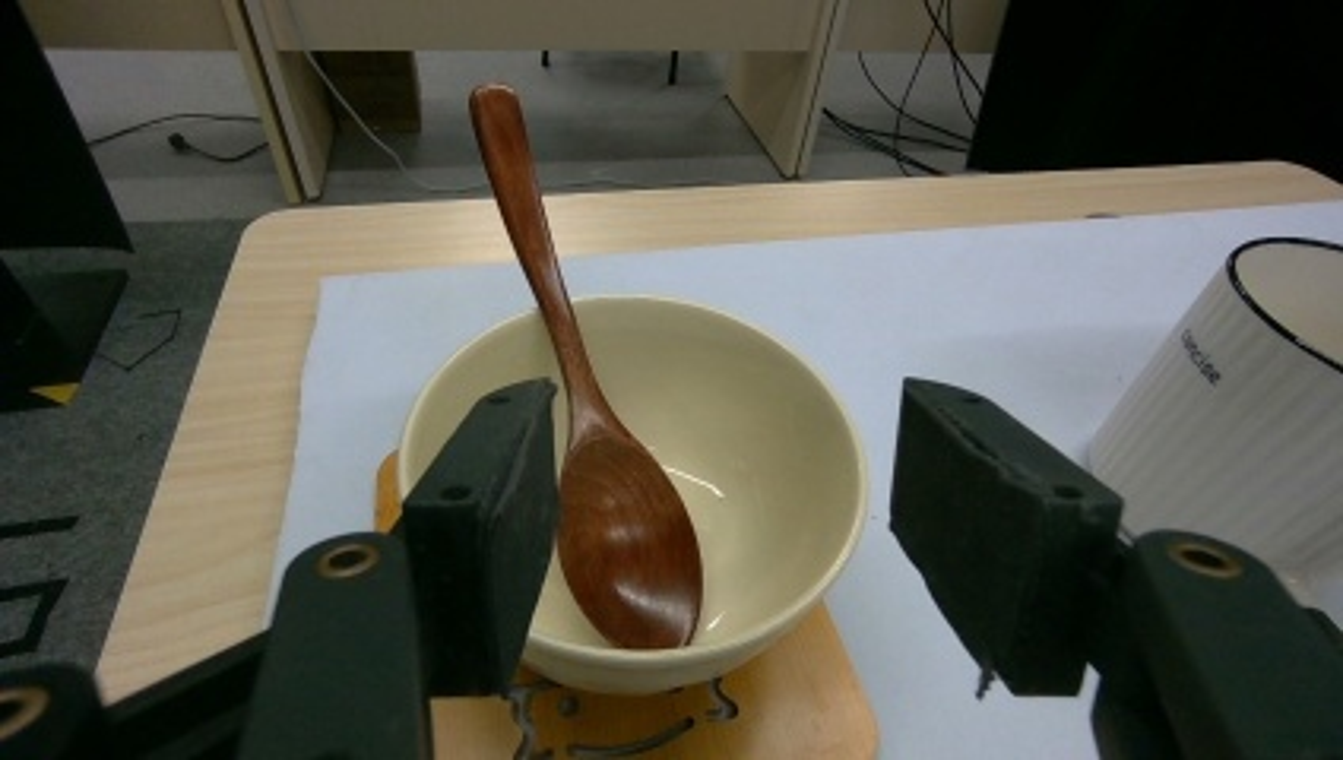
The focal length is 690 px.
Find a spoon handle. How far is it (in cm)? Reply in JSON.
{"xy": [495, 109], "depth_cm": 21.5}
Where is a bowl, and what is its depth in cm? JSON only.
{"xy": [733, 413], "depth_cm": 22.8}
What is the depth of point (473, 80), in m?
2.115
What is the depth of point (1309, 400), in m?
0.190
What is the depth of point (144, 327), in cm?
121.4
